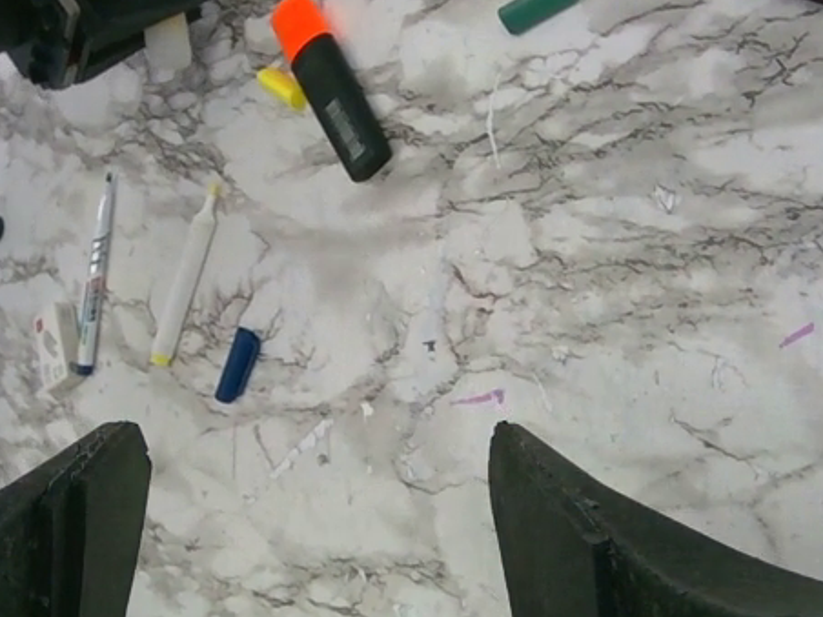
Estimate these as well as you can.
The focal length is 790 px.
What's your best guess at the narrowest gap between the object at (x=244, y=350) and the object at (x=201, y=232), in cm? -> 5 cm
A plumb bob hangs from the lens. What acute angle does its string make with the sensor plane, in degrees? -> 53°
